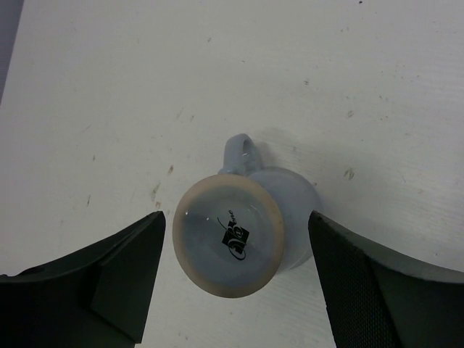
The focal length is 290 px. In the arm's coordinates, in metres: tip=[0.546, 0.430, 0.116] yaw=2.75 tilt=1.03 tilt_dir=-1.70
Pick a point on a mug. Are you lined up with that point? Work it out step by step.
Mug: pixel (241, 233)
Spot straight below the gripper: (239, 212)
Error right in the picture ≈ 0.001 m
Error up in the picture ≈ -0.011 m
Picture right, in the arm's axes = (cos(yaw), sin(yaw)) = (cos(2.75), sin(2.75)) = (-0.924, 0.382)
Picture up, in the arm's axes = (-sin(yaw), cos(yaw)) = (-0.382, -0.924)
Move = error right × picture right + error up × picture up = 0.001 × (-0.924, 0.382) + (-0.011) × (-0.382, -0.924) = (0.003, 0.011) m
Goal = tip + move = (0.546, 0.430) + (0.003, 0.011) = (0.549, 0.441) m
Distance to move = √(0.003² + 0.011²) = 0.011 m
Lined up (within 0.02 m)? 0.011 < 0.02, so yes
